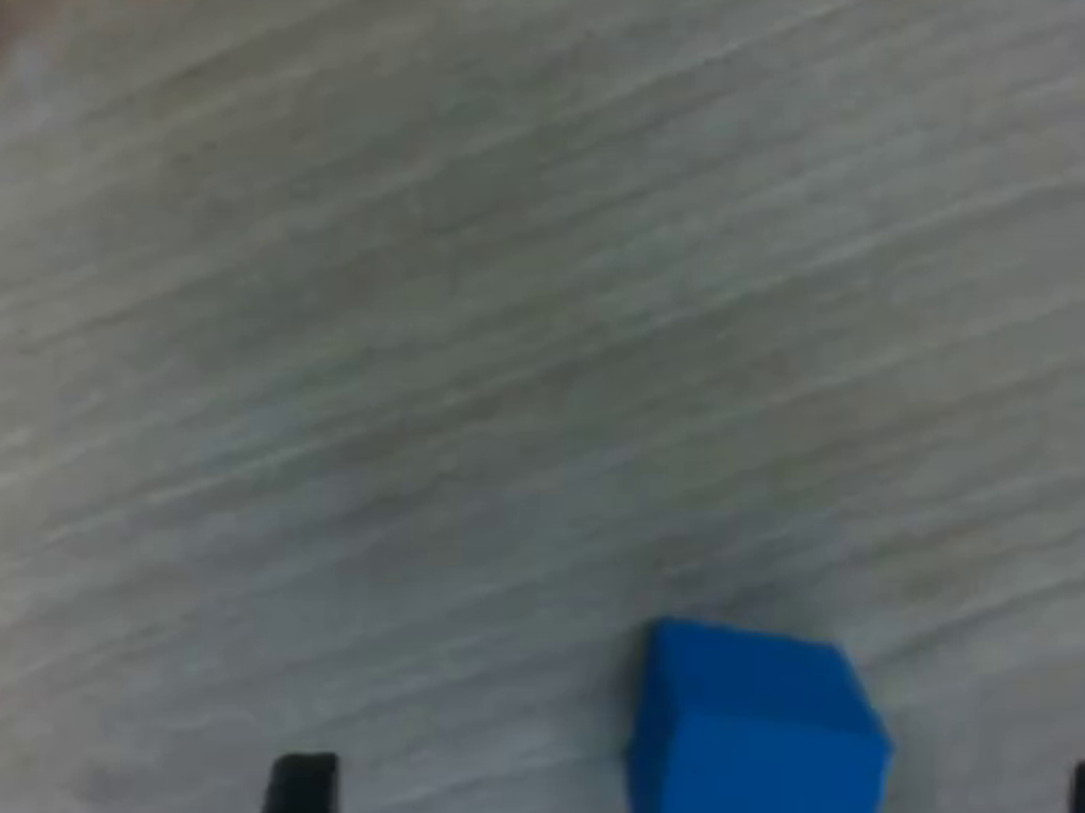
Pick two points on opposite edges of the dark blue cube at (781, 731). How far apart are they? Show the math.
True span ≈ 3.3 cm
Edges: (635, 731), (884, 731)
Span in the image = 884 - 635 = 249 px
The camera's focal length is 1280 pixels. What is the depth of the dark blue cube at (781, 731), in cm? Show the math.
Distance from the camera = focal length · true span / span in the image = 1280 · 3.3 / 249 = 17.0 cm
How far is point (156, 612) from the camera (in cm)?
18.3
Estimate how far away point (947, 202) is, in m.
0.16
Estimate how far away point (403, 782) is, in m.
0.19
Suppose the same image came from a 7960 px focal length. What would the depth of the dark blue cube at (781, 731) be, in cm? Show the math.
Distance from the camera = focal length · true span / span in the image = 7960 · 3.3 / 249 = 105.5 cm
